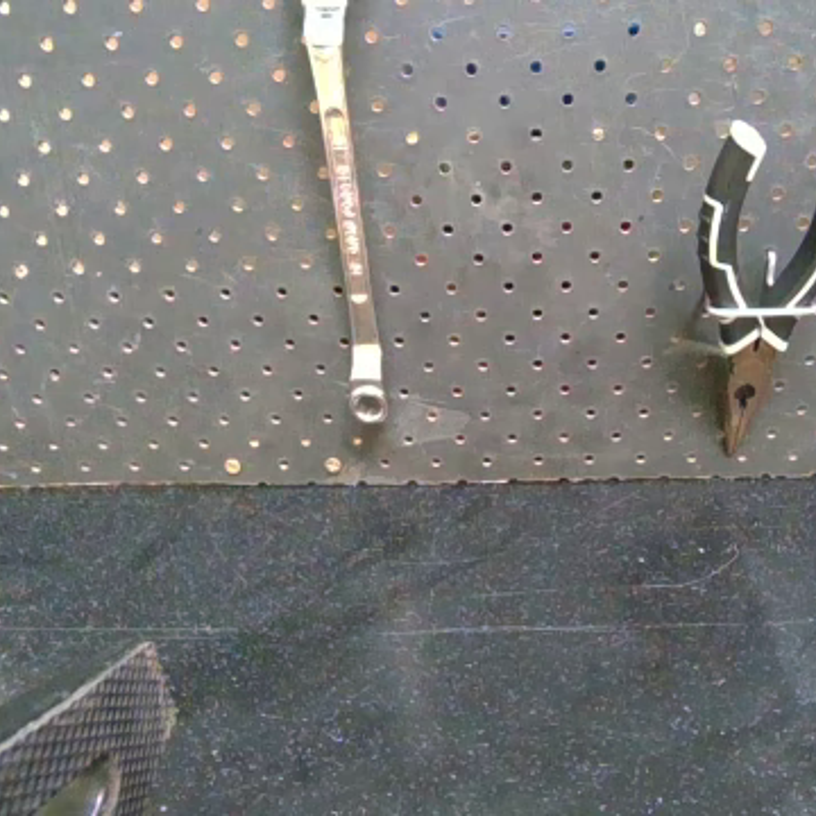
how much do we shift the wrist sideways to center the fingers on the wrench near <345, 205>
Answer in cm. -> About 8.0 cm to the left, I think.
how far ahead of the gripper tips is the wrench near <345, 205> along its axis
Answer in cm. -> 23.3 cm in the pointing direction.
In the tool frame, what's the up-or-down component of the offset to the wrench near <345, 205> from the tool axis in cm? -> Roughly 1.5 cm up.
